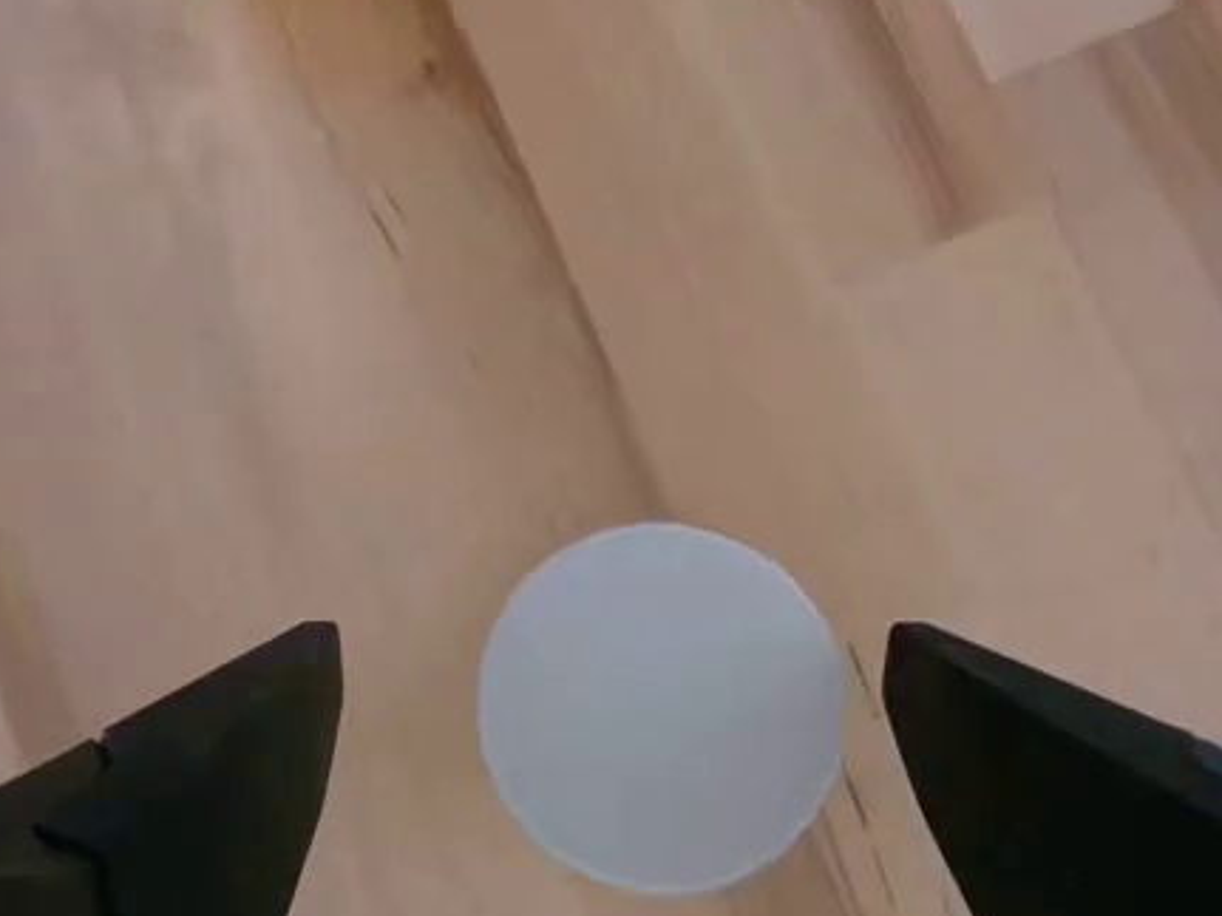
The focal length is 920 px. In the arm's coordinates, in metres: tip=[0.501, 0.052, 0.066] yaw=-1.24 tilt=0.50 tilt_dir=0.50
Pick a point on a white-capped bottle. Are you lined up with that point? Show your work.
White-capped bottle: pixel (664, 704)
Where the gripper would land: (623, 654)
Gap right in the picture: about 0.005 m
Gap up in the picture: about -0.006 m
Picture right, in the arm's axes = (cos(yaw), sin(yaw)) = (cos(-1.24), sin(-1.24)) = (0.325, -0.946)
Picture up, in the arm's axes = (-sin(yaw), cos(yaw)) = (0.946, 0.325)
Move = gap right * picture right + gap up * picture up = 0.005 * (0.325, -0.946) + (-0.006) * (0.946, 0.325) = (-0.004, -0.007) m
New position = tip + move = (0.501, 0.052) + (-0.004, -0.007) = (0.497, 0.045) m
Distance to move = sqrt((-0.004)^2 + (-0.007)^2) = 0.008 m
Lined up (within 0.02 m)? 0.008 < 0.02, so yes
